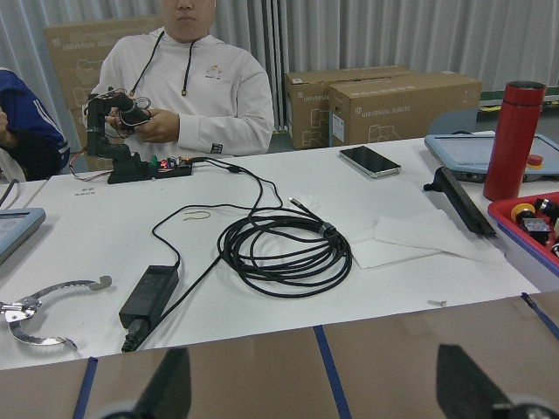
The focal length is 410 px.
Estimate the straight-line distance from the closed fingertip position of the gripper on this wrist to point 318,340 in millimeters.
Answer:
278

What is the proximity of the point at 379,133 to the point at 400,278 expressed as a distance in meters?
2.062

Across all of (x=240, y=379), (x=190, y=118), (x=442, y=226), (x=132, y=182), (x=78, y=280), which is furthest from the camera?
(x=190, y=118)

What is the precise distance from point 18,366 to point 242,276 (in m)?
0.310

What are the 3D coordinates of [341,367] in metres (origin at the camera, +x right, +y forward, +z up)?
(0.059, 0.396, -0.154)

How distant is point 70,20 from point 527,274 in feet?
10.080

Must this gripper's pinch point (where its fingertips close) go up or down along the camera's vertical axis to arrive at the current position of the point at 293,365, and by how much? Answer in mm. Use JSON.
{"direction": "down", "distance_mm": 97}

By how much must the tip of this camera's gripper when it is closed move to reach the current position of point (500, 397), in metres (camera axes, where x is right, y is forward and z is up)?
(0.048, -0.050, 0.006)

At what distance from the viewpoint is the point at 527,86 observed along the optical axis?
0.696 metres

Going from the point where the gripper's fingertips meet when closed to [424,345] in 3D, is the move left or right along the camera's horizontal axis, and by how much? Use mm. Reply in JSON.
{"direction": "right", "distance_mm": 134}

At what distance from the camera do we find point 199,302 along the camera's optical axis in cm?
59.6

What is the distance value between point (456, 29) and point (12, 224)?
3322 millimetres

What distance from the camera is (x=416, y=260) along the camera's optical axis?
0.652 meters

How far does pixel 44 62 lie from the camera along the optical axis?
279.0 centimetres

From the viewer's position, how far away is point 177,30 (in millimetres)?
1196

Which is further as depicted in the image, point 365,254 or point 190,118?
point 190,118

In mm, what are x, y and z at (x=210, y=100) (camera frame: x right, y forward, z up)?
(-214, 1238, 332)

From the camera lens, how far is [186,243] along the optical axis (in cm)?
73.1

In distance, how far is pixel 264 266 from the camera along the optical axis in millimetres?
641

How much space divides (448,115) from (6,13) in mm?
2941

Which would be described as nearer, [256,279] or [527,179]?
[256,279]

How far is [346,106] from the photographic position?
2.490m

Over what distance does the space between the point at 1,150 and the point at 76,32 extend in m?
1.572

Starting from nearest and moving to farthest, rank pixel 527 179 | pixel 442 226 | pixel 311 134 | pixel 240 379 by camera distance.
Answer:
pixel 240 379
pixel 442 226
pixel 527 179
pixel 311 134

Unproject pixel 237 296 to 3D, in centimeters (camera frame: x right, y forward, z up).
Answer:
(-6.6, 60.3, -12.9)

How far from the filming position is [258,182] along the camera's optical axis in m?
0.924
